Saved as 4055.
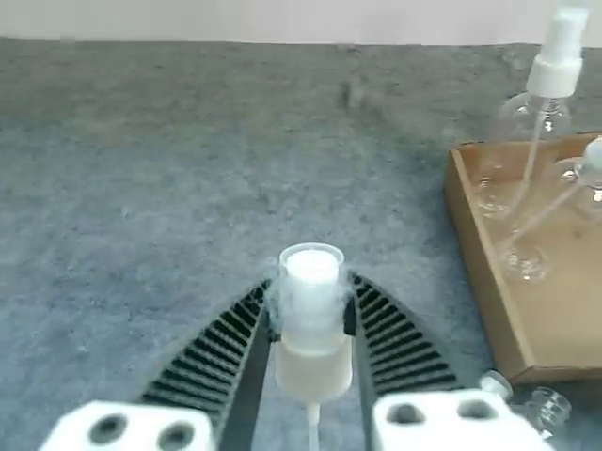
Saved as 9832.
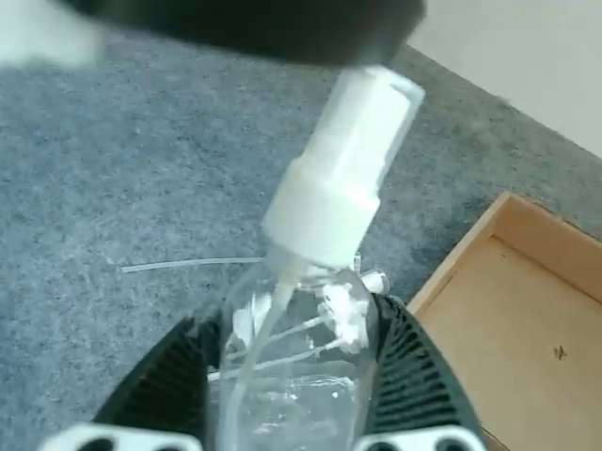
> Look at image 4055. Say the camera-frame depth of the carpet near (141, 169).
Roughly 35.4 centimetres.
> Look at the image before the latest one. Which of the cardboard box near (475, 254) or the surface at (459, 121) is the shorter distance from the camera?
The nearer one is the cardboard box near (475, 254).
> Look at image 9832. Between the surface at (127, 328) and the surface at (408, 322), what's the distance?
19.0 centimetres or so.
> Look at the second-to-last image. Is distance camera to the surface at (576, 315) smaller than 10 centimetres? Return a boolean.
False
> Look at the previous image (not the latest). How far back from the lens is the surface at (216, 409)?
8.1 centimetres, roughly.
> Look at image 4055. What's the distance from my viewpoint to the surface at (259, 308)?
Roughly 11.8 centimetres.
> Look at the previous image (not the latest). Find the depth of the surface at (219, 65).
It's about 41.6 centimetres away.
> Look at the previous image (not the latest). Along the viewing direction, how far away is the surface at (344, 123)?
I'd estimate 36.7 centimetres.
